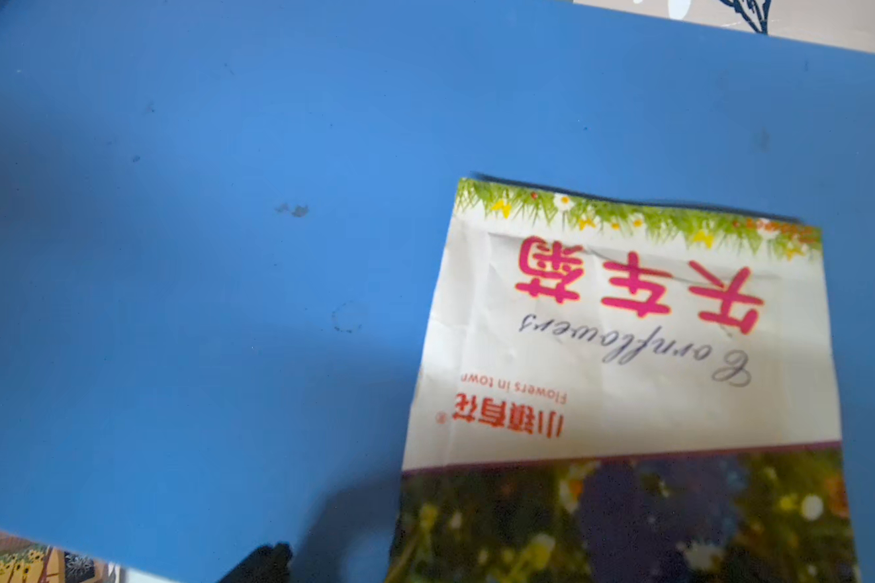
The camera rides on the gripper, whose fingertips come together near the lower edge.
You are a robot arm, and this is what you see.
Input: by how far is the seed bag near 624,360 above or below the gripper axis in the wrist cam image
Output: Moving 0.027 meters up aligns it.
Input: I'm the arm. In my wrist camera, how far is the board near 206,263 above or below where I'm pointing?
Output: It's 0.042 meters up.
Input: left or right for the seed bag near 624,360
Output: My answer: right.
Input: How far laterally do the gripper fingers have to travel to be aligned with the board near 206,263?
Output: I'd say 0.086 meters left.
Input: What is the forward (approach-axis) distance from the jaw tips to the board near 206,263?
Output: 0.058 meters ahead.
